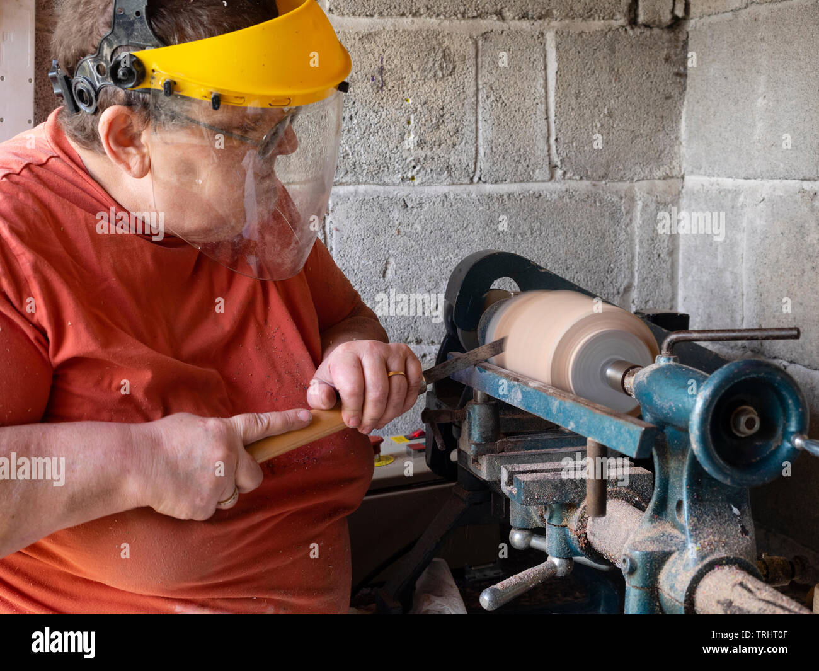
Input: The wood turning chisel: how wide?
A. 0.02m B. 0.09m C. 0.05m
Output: A
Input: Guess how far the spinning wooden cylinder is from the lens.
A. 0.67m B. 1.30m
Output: B
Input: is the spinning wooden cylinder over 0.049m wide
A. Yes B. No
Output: A
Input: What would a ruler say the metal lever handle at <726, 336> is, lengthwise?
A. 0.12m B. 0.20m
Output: A
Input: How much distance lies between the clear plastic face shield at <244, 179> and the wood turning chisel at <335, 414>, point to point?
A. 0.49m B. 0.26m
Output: B
